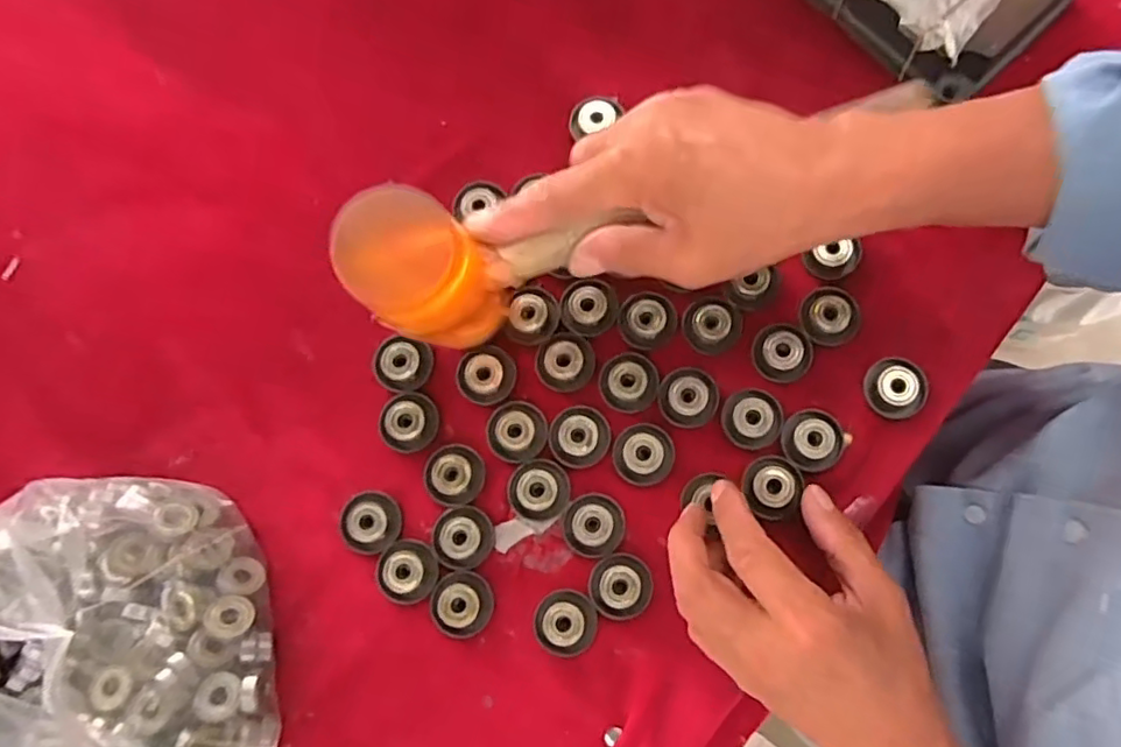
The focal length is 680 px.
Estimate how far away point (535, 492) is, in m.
0.365
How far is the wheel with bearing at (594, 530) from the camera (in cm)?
36.6
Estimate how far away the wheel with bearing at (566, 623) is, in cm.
35.8
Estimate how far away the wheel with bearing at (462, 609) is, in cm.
36.2
